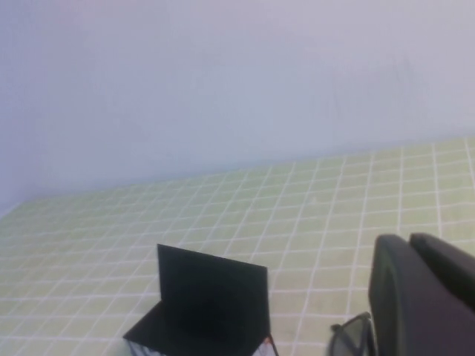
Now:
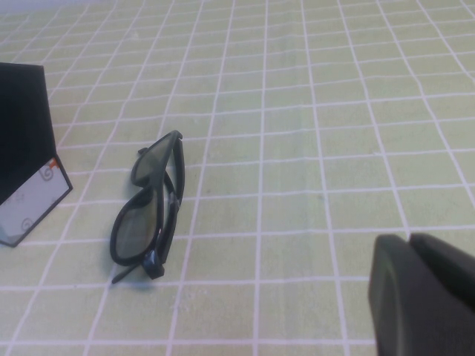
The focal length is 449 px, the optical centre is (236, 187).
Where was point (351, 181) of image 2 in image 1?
out of view
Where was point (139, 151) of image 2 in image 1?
[332, 326]
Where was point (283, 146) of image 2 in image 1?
hidden
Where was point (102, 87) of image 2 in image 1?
[291, 253]
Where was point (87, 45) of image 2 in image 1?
[274, 209]
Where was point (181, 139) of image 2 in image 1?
[370, 319]
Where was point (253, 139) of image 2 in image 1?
hidden
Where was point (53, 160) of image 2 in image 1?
[268, 339]
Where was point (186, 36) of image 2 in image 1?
[360, 201]
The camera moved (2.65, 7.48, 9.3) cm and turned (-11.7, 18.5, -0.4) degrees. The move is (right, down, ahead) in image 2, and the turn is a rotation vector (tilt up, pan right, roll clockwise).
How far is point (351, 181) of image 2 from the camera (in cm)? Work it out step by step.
In image 1: out of view, so can't triangulate
Depth by eye ~ 33.2 cm
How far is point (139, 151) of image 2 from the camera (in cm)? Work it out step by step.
In image 1: (332, 326)
Lens distortion: small
Without the rotation = (332, 326) rotated by (11.7, -18.5, 0.4) degrees = (183, 228)
Shift in y = 228 - 151 = 77 px
Pixels from centre = 228 - 187 = 41 px
Depth = (focal length * move down - pixels from centre * move ahead) / shift = (449 * 7.48 - 41 * 9.3) / 77 = (3358.52 - 381.3) / 77 = 2977.22 / 77 = 38.7 cm
